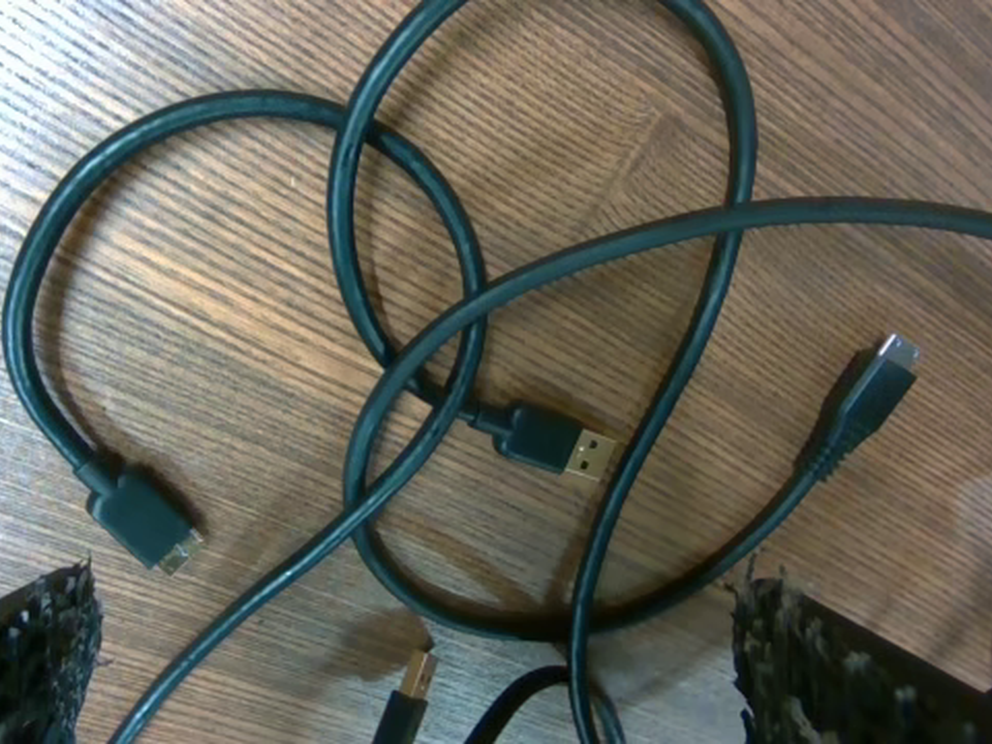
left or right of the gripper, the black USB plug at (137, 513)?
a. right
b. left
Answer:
b
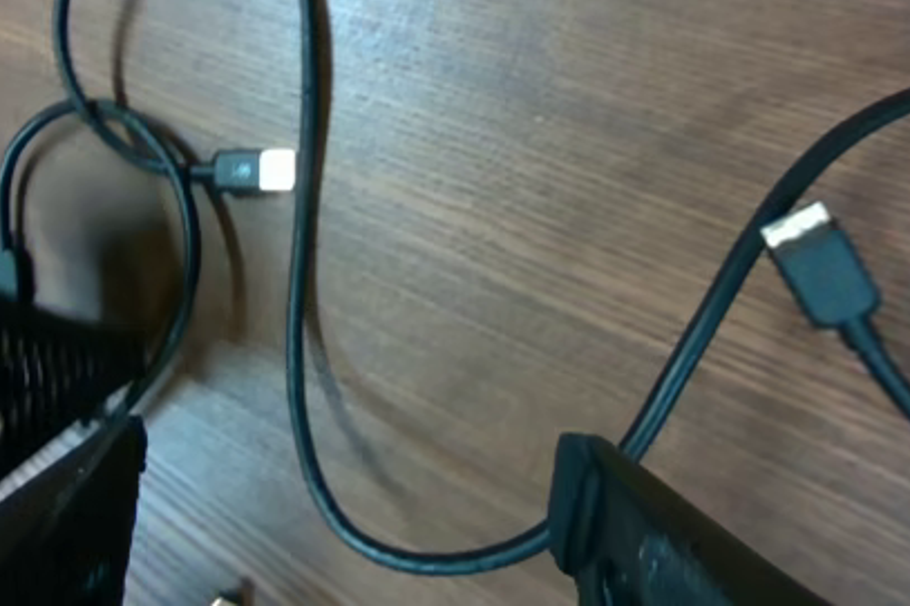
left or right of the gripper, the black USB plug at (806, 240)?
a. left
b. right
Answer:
b
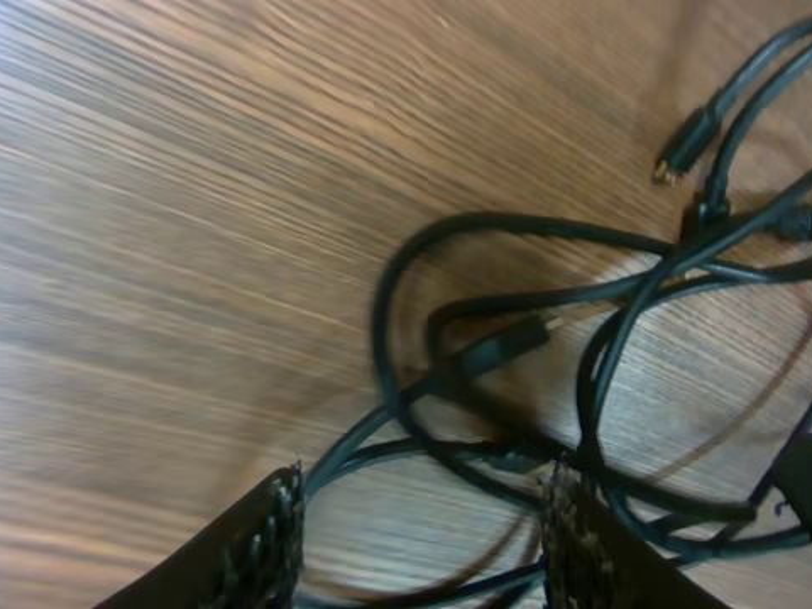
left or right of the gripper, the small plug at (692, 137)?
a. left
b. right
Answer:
b
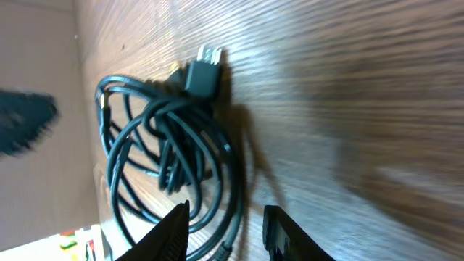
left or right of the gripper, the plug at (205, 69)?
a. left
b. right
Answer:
a
